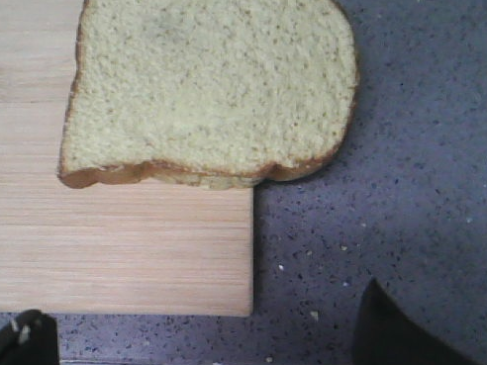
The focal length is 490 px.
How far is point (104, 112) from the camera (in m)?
0.242
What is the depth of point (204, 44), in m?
0.249
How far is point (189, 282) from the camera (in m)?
0.232
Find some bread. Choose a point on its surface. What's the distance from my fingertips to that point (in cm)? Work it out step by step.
Where the fingertips would meet: pixel (206, 341), depth ~ 11.7 cm
Bread: pixel (211, 85), depth ~ 24.2 cm
Ahead = object depth - fingertip depth = 24.2 - 11.7 = 12.5 cm
Right of the fingertips ~ 0.6 cm
Down from the fingertips ~ -9.3 cm
Distance = sqrt(ahead**2 + right**2 + down**2) = sqrt(12.5**2 + 0.6**2 + (-9.3)**2) = 15.6 cm
